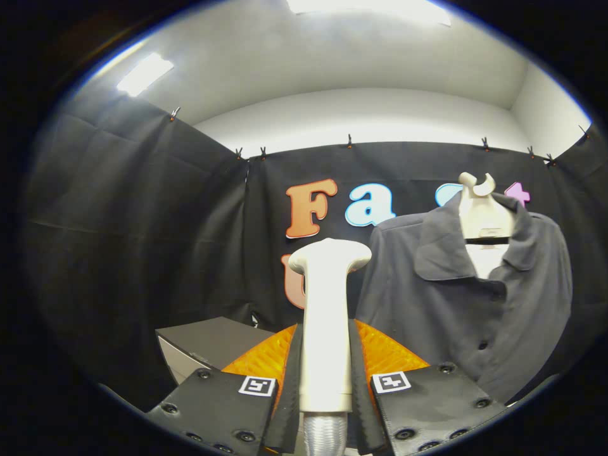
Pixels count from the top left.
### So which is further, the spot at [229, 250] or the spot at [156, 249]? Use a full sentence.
For the spot at [229, 250] versus the spot at [156, 249], the deeper object is the spot at [229, 250].

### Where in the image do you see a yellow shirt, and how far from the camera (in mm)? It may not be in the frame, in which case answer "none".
none

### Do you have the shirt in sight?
yes

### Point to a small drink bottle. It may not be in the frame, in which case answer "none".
none

